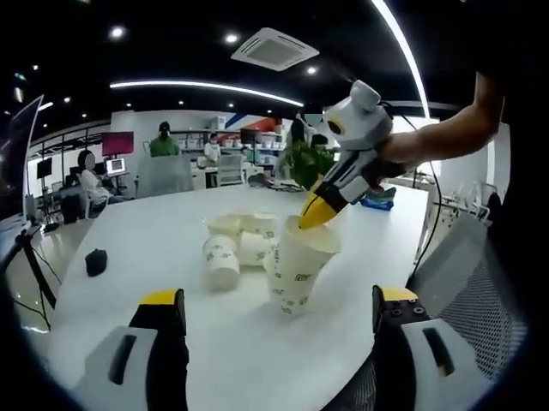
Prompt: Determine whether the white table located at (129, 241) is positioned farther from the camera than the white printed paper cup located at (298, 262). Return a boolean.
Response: True

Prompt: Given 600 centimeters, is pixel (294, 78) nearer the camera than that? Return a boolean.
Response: True

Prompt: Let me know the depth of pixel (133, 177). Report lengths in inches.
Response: 143.7 inches.

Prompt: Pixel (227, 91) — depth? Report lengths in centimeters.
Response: 426.2 centimeters.

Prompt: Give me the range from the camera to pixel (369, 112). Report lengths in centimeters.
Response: 17.3 centimeters.

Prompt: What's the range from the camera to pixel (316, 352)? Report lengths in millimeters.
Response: 164 millimeters.

